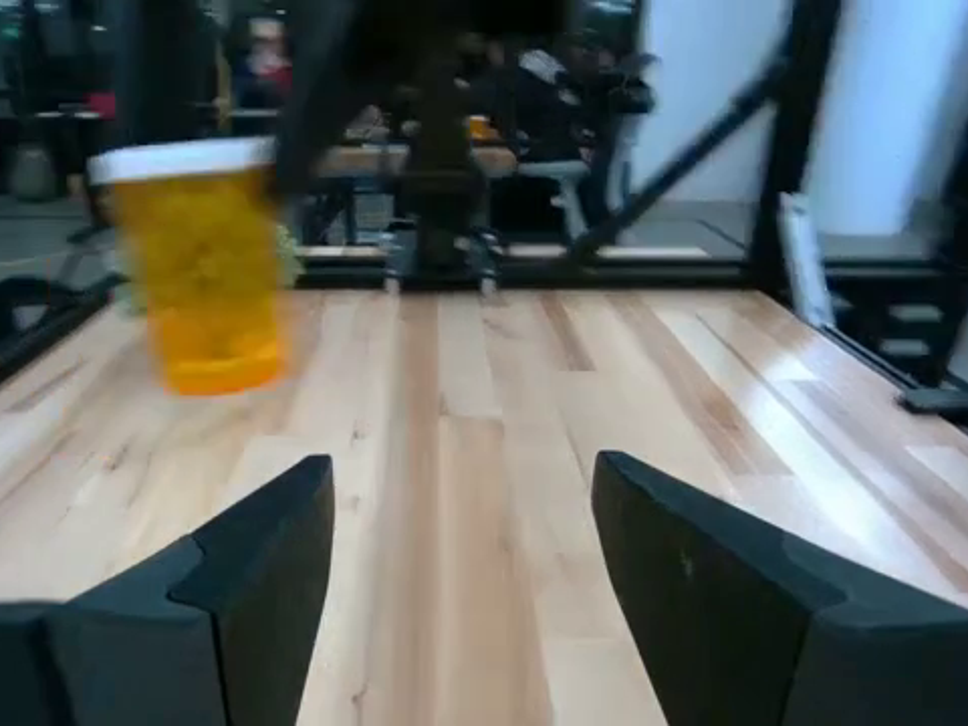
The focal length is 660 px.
Question: In the gripper frame, how far must I translate up or down so I'm aligned with the white cap at (224, 154)?
a) down: 2.0 in
b) up: 2.0 in
Answer: b) up: 2.0 in

Question: can u tell if the white cap at (224, 154) is left or right of gripper
a) left
b) right
Answer: a) left

Question: How far is the white cap at (224, 154) in front of your fingers, counting only the gripper's forward direction?
a) 1.5 in
b) 3.1 in
c) 6.1 in
d) 0.8 in
Answer: b) 3.1 in

